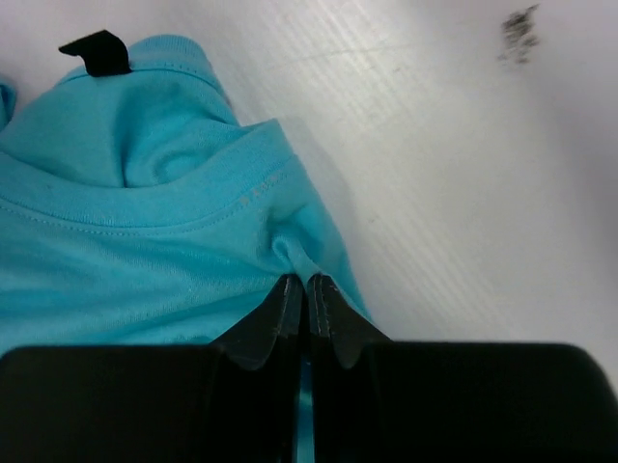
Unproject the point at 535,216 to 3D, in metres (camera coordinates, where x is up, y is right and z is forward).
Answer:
(0.006, 0.098, 0.161)

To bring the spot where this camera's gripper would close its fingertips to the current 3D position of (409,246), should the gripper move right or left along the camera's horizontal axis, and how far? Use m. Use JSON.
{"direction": "right", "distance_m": 0.046}

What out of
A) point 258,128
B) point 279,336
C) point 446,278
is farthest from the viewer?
point 446,278

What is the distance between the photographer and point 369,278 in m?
0.171

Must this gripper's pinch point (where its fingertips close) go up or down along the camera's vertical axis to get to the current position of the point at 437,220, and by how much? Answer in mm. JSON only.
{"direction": "up", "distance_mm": 25}

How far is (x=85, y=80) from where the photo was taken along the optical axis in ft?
0.485

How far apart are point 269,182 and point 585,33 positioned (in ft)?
0.452

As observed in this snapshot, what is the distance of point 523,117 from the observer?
0.155 m

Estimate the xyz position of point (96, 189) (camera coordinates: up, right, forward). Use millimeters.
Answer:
(17, -86, 154)

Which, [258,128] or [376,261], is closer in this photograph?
[258,128]

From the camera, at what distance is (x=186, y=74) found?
15.0 centimetres

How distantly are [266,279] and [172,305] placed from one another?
39 mm

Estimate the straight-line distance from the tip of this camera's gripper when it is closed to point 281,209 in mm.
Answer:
30

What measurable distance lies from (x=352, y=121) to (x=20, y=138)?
0.137 metres

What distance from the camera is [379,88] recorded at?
0.157m

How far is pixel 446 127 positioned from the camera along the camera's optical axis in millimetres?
158

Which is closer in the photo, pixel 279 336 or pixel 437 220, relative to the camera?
pixel 279 336

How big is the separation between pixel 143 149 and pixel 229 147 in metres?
0.038

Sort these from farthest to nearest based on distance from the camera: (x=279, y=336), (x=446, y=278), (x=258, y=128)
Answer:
(x=446, y=278) → (x=258, y=128) → (x=279, y=336)

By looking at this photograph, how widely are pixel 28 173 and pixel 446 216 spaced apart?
0.176 m

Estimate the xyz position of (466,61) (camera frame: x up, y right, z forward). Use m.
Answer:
(0.069, 0.066, 0.153)

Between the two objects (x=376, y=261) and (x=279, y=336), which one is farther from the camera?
(x=376, y=261)

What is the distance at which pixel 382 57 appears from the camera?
0.155 m

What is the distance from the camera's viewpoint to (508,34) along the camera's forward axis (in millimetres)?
150

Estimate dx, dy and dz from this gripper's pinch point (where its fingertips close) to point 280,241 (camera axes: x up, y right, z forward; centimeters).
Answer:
(1.6, -1.0, 0.1)

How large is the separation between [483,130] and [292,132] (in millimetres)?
80

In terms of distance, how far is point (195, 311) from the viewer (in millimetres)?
158
